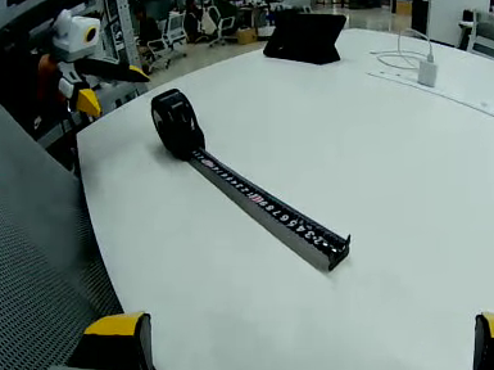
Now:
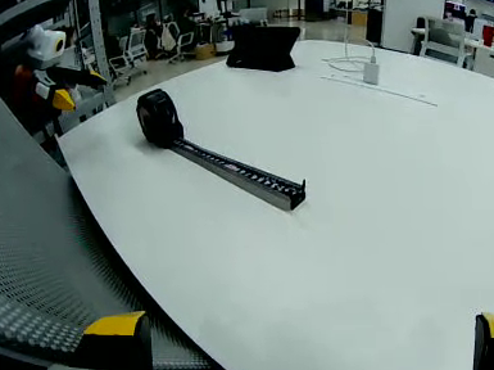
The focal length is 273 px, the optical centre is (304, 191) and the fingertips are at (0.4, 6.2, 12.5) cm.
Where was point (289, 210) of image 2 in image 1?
[326, 270]
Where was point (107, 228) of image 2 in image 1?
[104, 250]
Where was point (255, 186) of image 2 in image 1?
[286, 231]
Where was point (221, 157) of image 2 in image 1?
[244, 179]
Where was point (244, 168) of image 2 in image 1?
[273, 203]
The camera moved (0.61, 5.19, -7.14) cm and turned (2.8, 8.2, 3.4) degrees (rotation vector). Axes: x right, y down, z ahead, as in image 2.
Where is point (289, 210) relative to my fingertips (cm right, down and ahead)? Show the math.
Match in image 1: (326, 270)
Lens distortion: small
Corrected for the turn = (326, 270) rotated by (-2.8, -8.2, -3.4) degrees = (292, 284)
Parallax in y = 284 - 210 = 74 px
Pixels from centre = 284 - 191 = 93 px
Depth = (focal length * move down - pixels from centre * move ahead) / parallax = (273 * 5.19 - 93 * (-7.14)) / 74 = (1416.87 - (-664.02)) / 74 = 2080.89 / 74 = 28.1 cm
Right of the camera = (x - centre x) * depth / focal length = (289 - 304) * 28.1 / 273 = -1.5 cm
Down from the camera = (y - centre y) * depth / focal length = (210 - 191) * 28.1 / 273 = 2.0 cm
From the fingertips = (right, down, depth) - fingertips = (-1.5, 2.0, 28.1) - (0.4, 6.2, 12.5) = (-1.9, -4.2, 15.6) cm
Is that point where the fingertips would close? no
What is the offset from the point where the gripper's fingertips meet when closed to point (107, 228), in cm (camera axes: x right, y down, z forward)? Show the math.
Match in image 1: (104, 250)
Lens distortion: too large to triangulate
Depth by eye: about 25.5 cm
Right of the camera: about -23.0 cm
Down from the camera: about 4.3 cm
From the fingertips = (right, down, depth) - fingertips = (-23.0, 4.3, 25.5) - (0.4, 6.2, 12.5) = (-23.4, -1.9, 13.0) cm
Is that point where the fingertips would close? no
